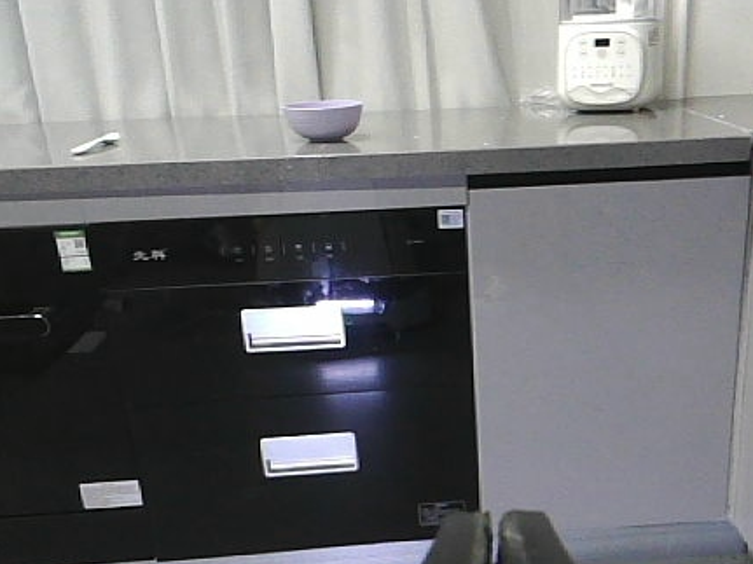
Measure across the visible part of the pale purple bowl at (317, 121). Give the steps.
Actual size ≈ 11.5 cm
Endpoints: (287, 121), (359, 121)
Size in pixels = 359 − 287 = 72 px
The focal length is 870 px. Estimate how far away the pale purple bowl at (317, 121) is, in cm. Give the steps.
Distance = focal length × actual size / size in pixels = 870 × 11.5 / 72 = 139.0 cm
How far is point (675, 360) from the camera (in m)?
1.508
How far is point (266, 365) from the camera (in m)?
1.418
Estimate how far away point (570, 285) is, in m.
1.443
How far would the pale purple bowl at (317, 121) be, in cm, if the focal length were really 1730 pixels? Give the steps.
Distance = focal length × actual size / size in pixels = 1730 × 11.5 / 72 = 276.3 cm
